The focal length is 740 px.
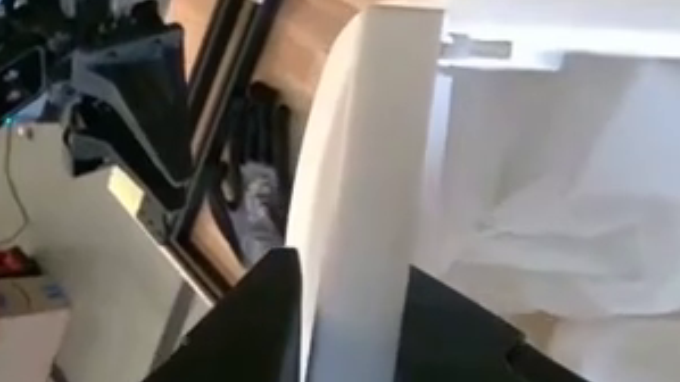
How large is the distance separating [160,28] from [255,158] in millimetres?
386

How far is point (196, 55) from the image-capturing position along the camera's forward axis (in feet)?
2.666

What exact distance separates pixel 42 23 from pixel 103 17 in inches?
1.61

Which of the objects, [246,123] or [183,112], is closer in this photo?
[183,112]

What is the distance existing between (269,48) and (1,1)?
1.264 ft

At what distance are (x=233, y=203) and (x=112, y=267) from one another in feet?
6.132

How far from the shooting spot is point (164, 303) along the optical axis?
228.0cm

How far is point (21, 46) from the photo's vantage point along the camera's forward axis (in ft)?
1.179

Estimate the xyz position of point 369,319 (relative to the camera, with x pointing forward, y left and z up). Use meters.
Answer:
(0.086, -0.003, -0.015)

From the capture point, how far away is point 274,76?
2.440ft

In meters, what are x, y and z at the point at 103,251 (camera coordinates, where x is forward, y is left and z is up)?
(2.529, 0.832, -0.211)

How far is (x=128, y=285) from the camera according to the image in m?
2.425

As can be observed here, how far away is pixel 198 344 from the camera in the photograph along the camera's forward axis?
0.073 m

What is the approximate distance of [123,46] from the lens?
35.5 centimetres

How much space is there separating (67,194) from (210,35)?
6.949 feet

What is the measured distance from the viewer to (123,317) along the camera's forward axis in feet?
8.026

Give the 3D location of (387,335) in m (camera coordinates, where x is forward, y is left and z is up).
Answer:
(0.087, -0.005, -0.016)

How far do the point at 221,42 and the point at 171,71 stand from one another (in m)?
0.420

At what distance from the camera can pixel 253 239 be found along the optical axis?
2.442 feet
